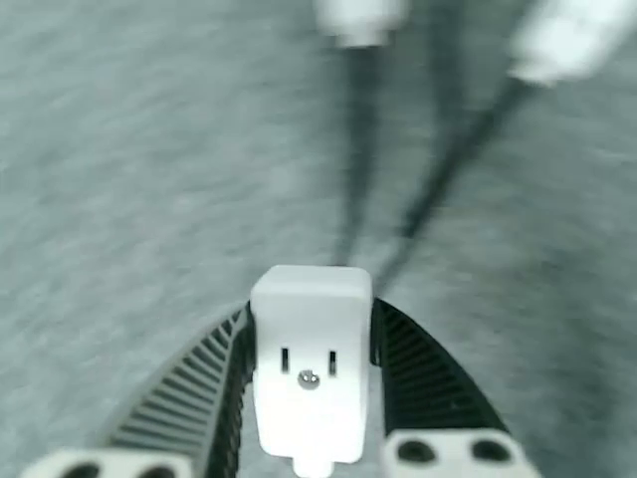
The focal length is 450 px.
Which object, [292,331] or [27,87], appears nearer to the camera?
[292,331]

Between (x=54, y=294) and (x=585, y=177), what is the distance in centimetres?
30.4

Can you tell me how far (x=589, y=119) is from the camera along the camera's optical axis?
20.9 centimetres

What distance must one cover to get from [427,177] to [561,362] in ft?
0.43

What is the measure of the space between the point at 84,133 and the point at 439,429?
0.815 feet

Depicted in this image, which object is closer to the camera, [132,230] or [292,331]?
[292,331]

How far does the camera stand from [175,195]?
10.12 inches

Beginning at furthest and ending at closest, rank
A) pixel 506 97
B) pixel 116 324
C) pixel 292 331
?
pixel 116 324 > pixel 506 97 > pixel 292 331

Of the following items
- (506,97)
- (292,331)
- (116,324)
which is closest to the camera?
(292,331)

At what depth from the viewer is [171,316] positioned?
277mm

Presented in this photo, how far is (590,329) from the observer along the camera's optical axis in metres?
0.24

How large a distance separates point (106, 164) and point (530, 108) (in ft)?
0.73

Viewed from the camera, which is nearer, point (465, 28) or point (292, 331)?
point (292, 331)

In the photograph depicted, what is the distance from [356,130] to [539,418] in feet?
0.63

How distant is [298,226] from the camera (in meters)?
0.25

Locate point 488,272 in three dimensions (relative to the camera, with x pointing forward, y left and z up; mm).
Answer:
(236, -93, -19)

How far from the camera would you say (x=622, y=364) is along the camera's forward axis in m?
0.25

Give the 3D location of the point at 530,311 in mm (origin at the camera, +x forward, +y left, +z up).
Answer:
(240, -117, -40)

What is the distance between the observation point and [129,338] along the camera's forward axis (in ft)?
0.93

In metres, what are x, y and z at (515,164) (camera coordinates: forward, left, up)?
(0.216, -0.098, 0.034)

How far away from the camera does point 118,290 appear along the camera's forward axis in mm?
276

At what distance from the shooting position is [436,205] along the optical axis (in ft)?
0.74

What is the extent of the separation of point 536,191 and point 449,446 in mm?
182
